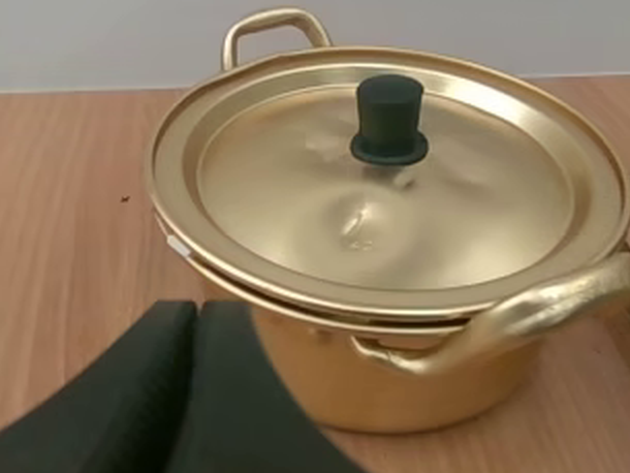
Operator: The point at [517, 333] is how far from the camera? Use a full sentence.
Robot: The distance from the camera to the point at [517, 333] is 215 mm.
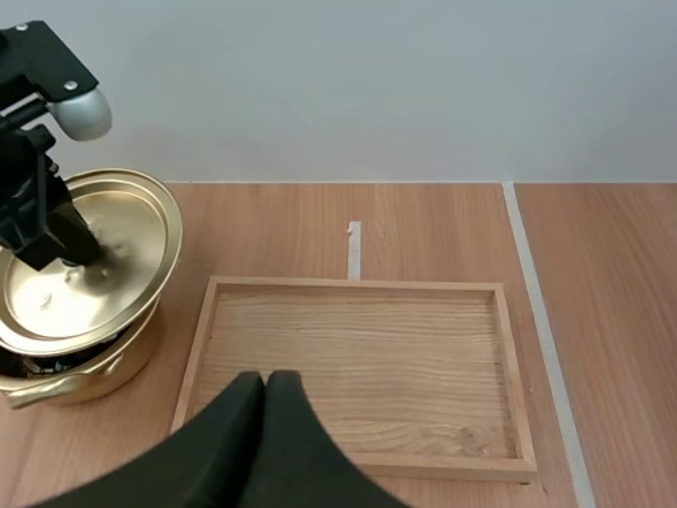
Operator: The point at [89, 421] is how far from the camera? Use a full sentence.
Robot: The distance from the camera to the point at [89, 421] is 413 mm.
